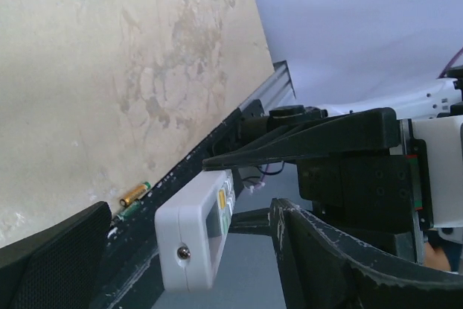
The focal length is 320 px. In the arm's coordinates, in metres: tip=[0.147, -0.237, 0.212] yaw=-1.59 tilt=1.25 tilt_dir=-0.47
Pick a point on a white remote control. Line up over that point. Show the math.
White remote control: pixel (193, 216)
Spot straight below the gripper: (193, 202)
Error right in the image: about -0.017 m
Error up in the image: about -0.006 m
Image right, in the arm's axes = (cos(yaw), sin(yaw)) = (cos(-1.59), sin(-1.59)) = (-0.019, -1.000)
Image up, in the arm's axes = (-sin(yaw), cos(yaw)) = (1.000, -0.019)
Move = error right * image right + error up * image up = -0.017 * (-0.019, -1.000) + (-0.006) * (1.000, -0.019) = (-0.006, 0.017) m
New position = tip + move = (0.147, -0.237) + (-0.006, 0.017) = (0.141, -0.220) m
Distance to move = sqrt((-0.006)^2 + 0.017^2) = 0.018 m
Already lined up (within 0.02 m)? 0.018 < 0.02, so yes
